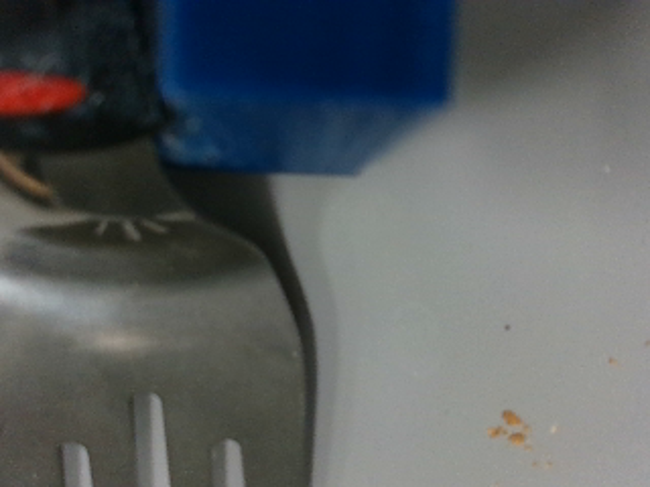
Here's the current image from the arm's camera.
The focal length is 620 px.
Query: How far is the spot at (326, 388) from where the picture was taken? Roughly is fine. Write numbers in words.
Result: Nine centimetres
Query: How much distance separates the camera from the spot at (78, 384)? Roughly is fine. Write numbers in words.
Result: Nine centimetres
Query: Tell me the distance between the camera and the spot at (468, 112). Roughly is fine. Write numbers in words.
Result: Eight centimetres
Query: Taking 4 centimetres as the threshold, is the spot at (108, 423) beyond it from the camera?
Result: Yep
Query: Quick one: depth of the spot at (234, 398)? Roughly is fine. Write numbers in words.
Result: Nine centimetres
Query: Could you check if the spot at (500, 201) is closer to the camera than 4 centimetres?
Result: Nope
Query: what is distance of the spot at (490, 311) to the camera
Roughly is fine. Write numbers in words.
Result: Nine centimetres
